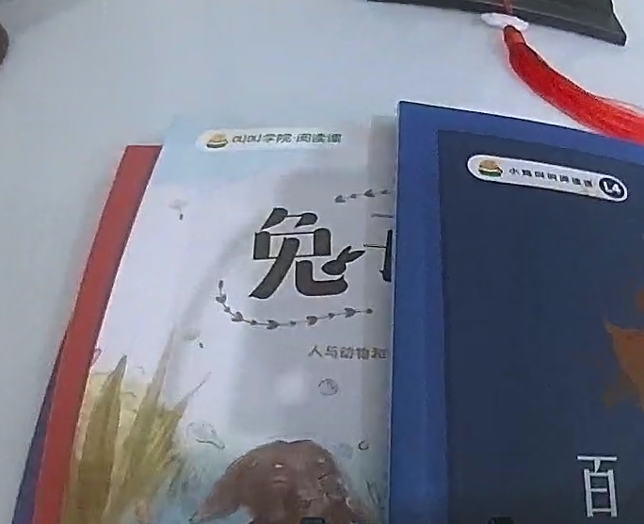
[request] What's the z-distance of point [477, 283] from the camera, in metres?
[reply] 0.154 m
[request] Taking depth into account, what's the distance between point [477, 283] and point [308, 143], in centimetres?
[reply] 8.0 cm
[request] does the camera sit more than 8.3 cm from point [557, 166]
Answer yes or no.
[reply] yes
